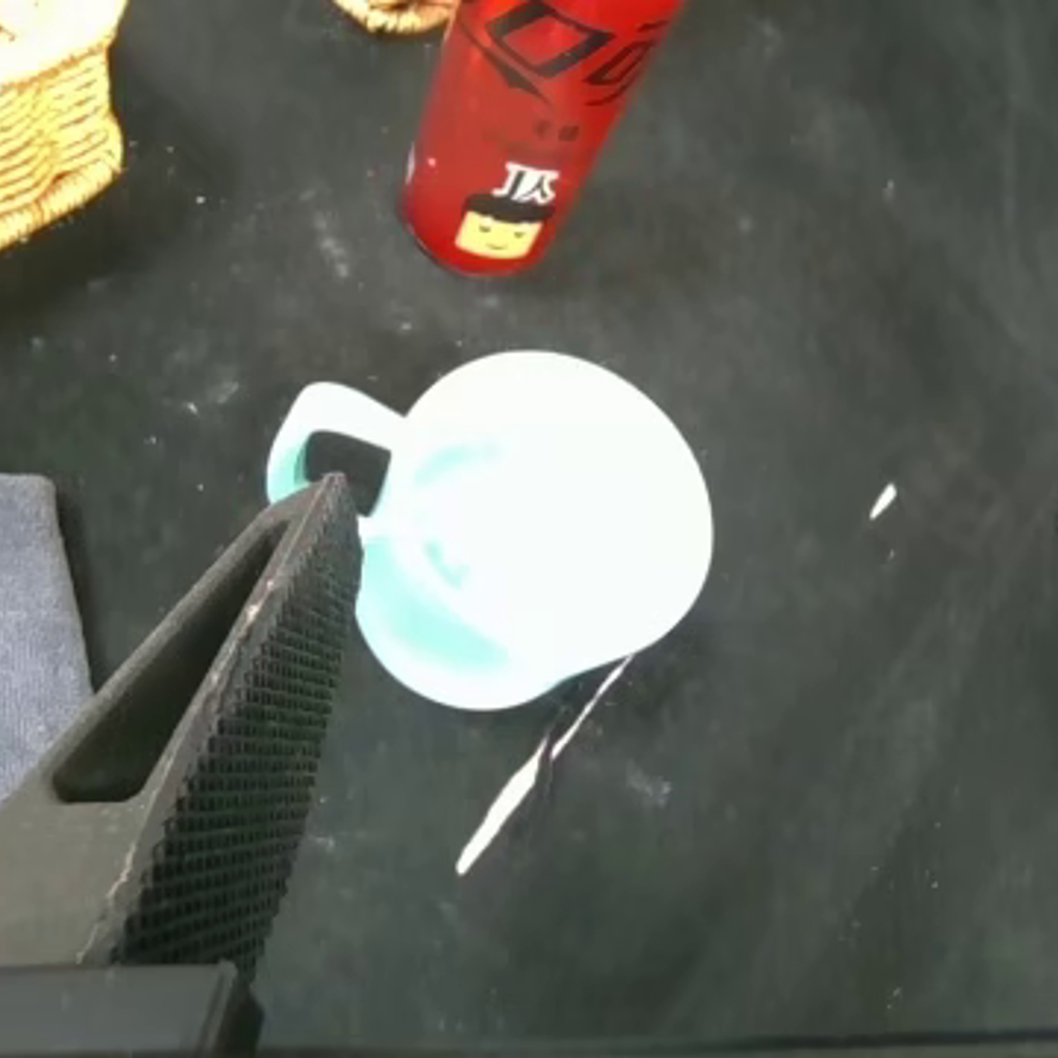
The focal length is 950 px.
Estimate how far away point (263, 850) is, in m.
0.090
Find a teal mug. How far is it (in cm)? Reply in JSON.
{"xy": [527, 530], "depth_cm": 21.9}
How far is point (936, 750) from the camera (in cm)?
36.4
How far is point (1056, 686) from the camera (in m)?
0.404
